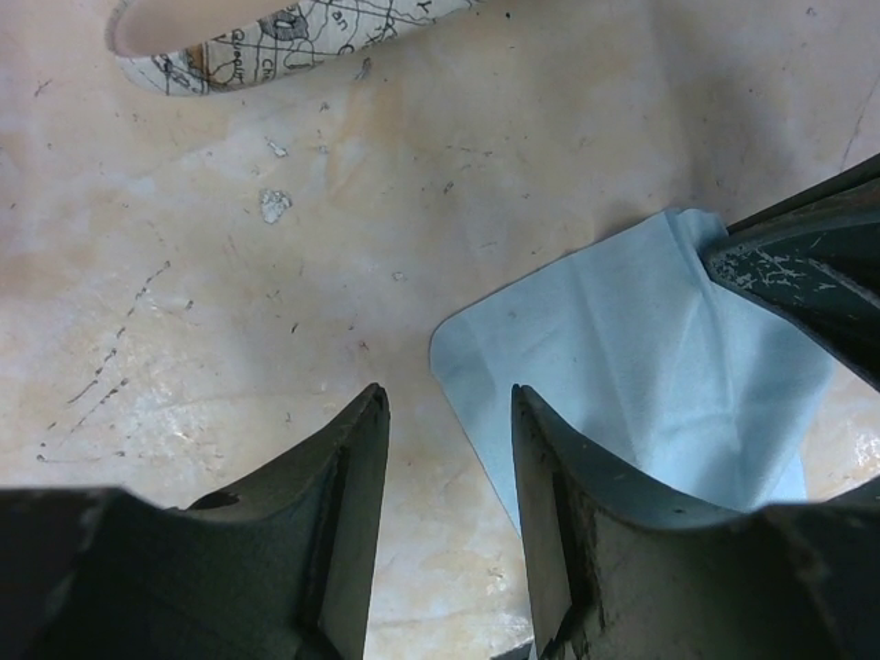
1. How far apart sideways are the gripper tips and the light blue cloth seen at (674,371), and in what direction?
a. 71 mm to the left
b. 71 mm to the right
b
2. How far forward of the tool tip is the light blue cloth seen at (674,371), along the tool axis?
19 mm
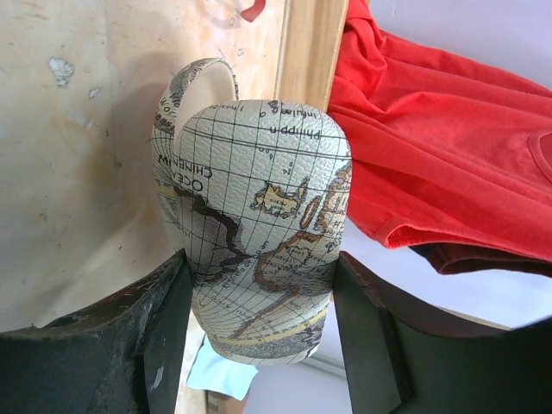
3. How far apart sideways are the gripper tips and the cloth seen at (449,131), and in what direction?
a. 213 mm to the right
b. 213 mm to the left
a
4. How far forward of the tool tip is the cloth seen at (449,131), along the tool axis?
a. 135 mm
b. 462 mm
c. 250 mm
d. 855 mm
c
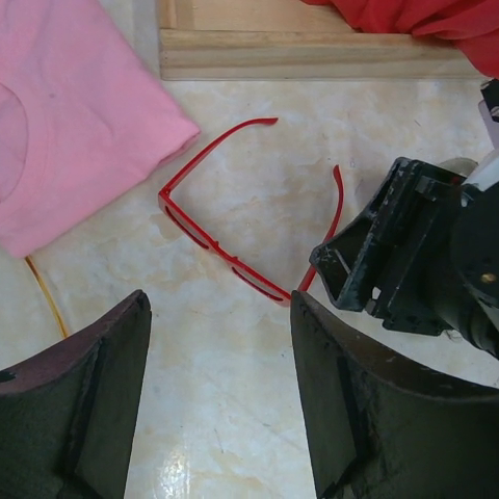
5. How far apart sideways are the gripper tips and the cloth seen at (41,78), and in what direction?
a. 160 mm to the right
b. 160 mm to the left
b
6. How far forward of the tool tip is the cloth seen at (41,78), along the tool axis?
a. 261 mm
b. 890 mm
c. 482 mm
a
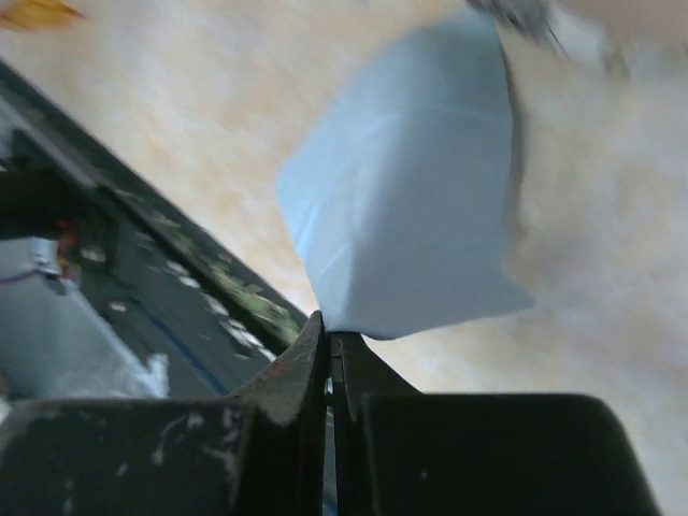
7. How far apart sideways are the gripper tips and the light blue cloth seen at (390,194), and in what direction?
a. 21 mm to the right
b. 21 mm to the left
a
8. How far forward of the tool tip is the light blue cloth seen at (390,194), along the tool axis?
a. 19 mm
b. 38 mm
b
